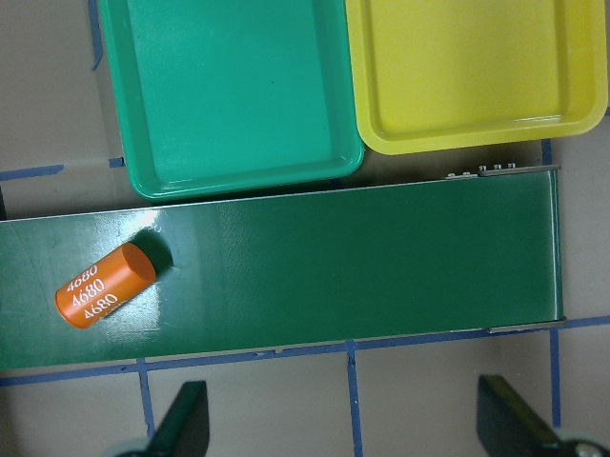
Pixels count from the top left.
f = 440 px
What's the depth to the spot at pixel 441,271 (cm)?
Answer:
Around 43.2 cm.
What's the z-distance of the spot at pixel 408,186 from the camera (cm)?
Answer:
Around 42.3 cm.
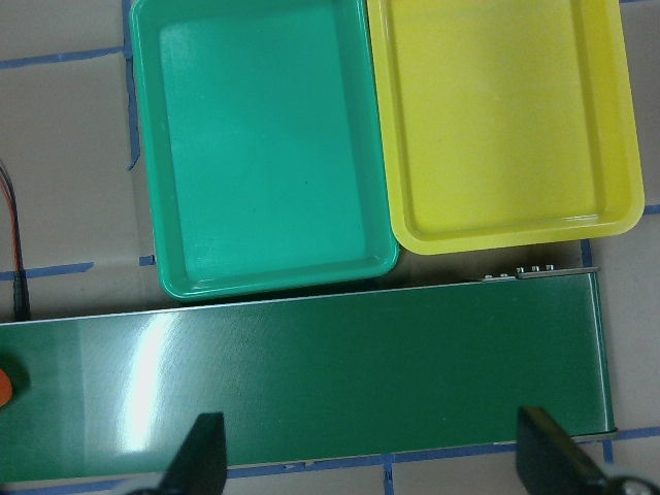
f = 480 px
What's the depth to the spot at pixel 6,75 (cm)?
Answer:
Around 53.6 cm.
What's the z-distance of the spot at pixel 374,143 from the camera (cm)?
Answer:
Around 50.4 cm.
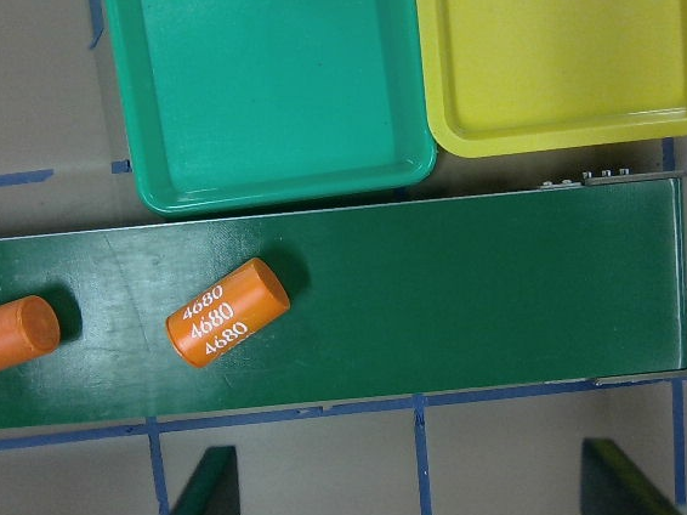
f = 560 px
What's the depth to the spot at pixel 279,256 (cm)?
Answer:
Around 43.2 cm.
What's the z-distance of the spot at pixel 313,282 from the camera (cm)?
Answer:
Around 43.3 cm.
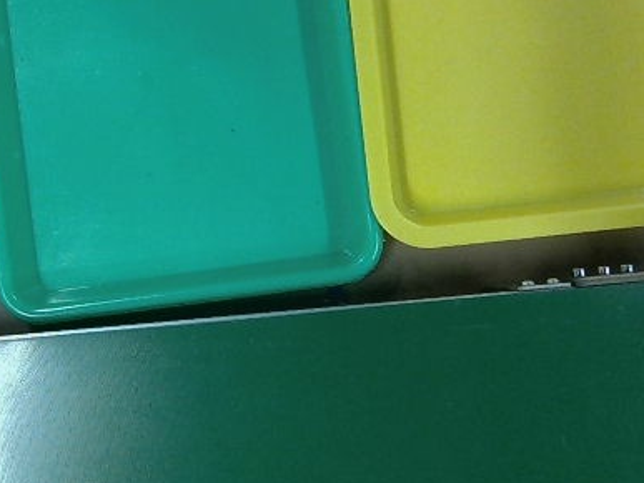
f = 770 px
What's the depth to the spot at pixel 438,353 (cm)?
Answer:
Around 45.1 cm.
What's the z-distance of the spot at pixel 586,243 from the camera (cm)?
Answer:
Around 53.0 cm.
